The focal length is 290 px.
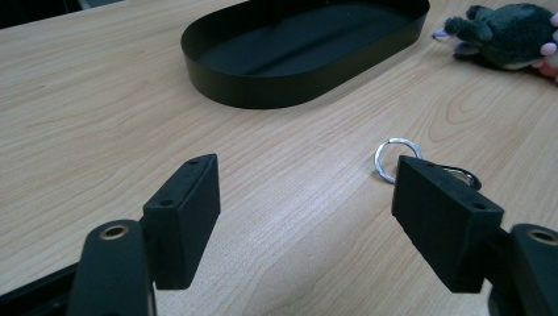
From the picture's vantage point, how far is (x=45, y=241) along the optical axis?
0.16 meters

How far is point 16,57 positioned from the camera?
1.001ft

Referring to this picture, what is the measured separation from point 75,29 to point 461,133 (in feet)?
1.44

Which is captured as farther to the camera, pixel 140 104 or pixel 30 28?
pixel 30 28

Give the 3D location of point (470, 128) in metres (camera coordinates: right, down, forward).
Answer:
(0.148, -0.022, 0.217)

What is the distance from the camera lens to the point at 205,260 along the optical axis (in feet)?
0.49

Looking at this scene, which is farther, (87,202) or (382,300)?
(87,202)

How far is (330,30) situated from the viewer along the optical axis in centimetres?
33.4

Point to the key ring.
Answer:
(394, 159)

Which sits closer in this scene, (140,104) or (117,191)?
(117,191)

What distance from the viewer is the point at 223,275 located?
0.472 feet

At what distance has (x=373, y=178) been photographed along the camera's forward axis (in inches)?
7.30

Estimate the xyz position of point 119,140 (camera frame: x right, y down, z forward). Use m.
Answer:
(-0.120, -0.013, 0.215)

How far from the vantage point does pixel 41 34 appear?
34.2 centimetres

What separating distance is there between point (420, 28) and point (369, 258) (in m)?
0.27

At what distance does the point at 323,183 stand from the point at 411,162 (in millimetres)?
95

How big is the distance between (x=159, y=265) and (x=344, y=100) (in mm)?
208

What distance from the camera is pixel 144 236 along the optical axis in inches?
2.58
